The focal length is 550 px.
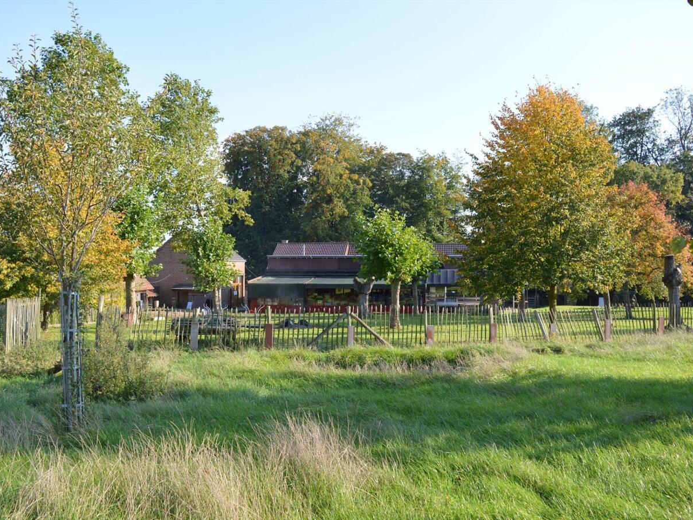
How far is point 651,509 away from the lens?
14.3ft

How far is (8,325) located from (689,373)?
15973 mm

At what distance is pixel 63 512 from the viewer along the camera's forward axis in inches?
166

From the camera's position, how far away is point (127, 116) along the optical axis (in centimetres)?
781

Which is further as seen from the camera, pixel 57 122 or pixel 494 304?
pixel 494 304

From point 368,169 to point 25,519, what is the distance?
53184mm

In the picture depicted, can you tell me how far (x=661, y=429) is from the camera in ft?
21.5

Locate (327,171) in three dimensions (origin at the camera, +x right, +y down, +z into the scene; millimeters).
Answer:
(-1706, -8014, 50282)

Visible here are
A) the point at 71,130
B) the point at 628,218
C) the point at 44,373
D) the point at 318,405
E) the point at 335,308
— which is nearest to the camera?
the point at 71,130

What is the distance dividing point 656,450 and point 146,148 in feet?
23.3

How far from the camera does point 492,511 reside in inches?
173

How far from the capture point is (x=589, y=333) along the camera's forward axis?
17902 millimetres

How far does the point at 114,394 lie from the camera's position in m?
8.74

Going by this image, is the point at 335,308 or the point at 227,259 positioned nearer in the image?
the point at 335,308

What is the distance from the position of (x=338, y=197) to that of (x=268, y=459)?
46.7 m

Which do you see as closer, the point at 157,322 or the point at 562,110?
the point at 157,322

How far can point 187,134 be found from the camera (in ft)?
98.1

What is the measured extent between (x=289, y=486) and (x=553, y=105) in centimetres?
2389

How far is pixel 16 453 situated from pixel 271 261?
4269cm

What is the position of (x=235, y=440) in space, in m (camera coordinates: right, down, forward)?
(-1.22, 1.99, 6.09)

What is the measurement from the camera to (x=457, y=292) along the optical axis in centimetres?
4324

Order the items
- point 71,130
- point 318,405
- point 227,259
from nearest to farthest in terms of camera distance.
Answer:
point 71,130
point 318,405
point 227,259

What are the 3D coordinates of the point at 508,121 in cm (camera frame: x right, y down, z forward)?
(752, -645, 2564)
